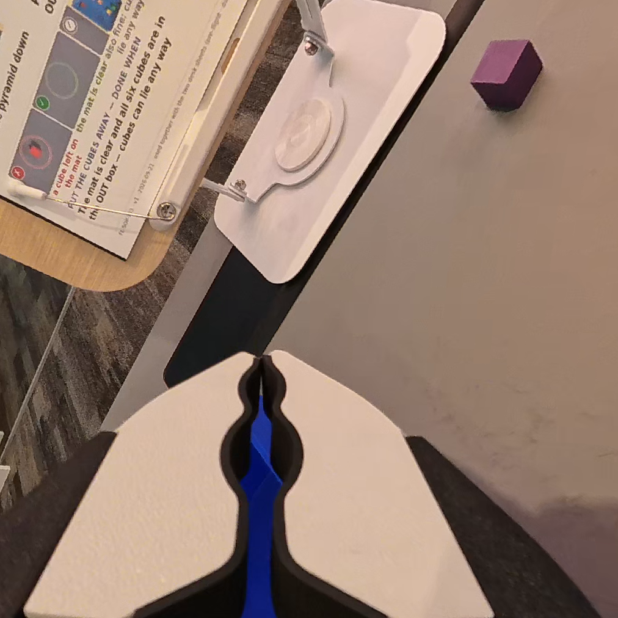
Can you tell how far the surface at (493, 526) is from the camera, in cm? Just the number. 7.6
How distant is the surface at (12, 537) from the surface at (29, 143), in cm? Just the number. 28.9
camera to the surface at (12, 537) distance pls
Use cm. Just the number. 6.5
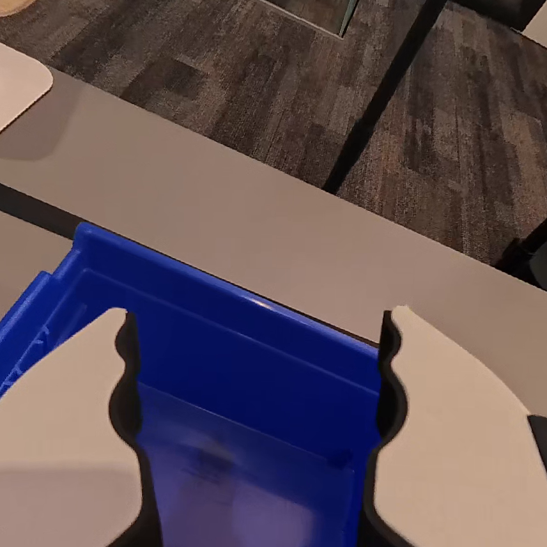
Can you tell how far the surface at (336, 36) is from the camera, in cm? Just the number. 263.4
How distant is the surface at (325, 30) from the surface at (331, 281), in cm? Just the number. 249.6
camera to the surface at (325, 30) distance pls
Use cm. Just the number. 263.9
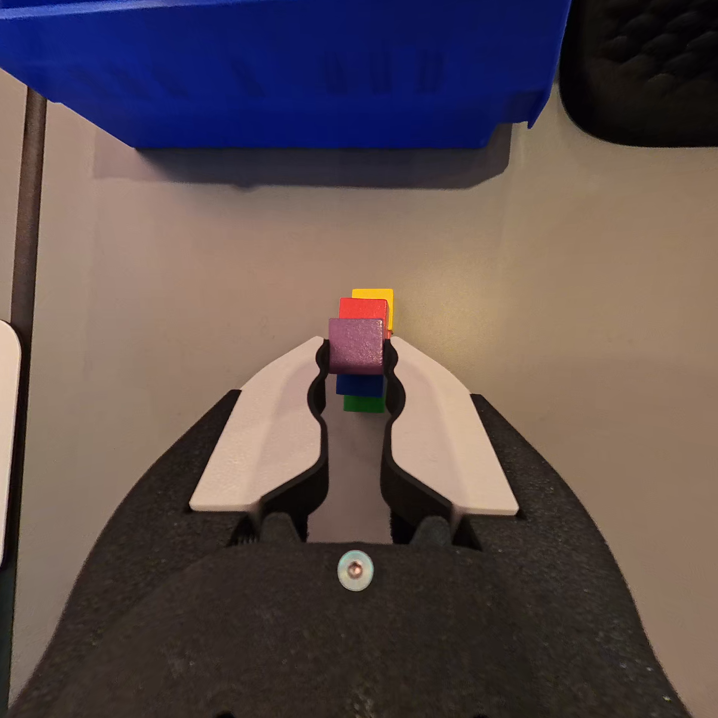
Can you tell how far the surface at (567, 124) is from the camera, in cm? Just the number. 18.9
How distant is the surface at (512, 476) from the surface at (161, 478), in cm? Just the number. 8.0
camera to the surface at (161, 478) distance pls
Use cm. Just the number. 6.7
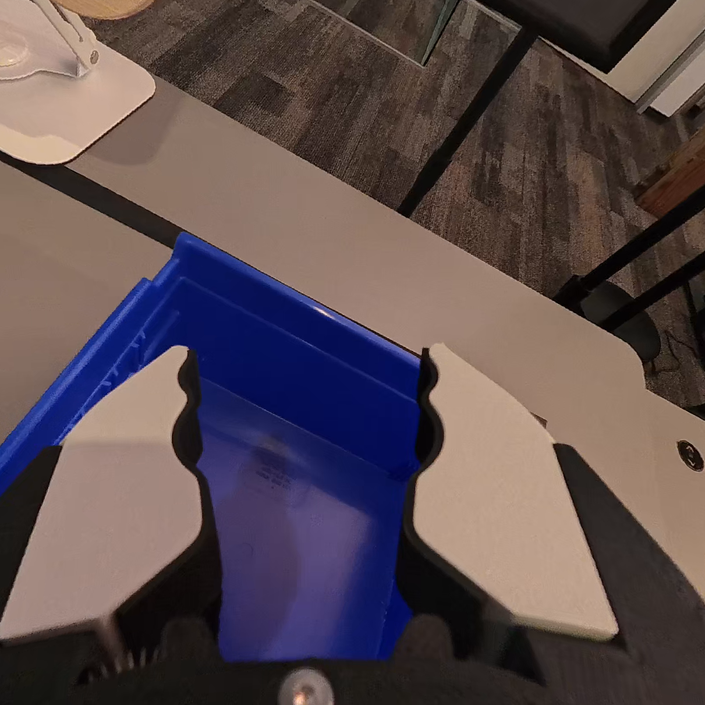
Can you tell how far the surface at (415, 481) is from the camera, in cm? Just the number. 8.3
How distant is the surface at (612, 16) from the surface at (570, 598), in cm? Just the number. 78.7
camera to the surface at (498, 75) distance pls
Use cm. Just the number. 71.6
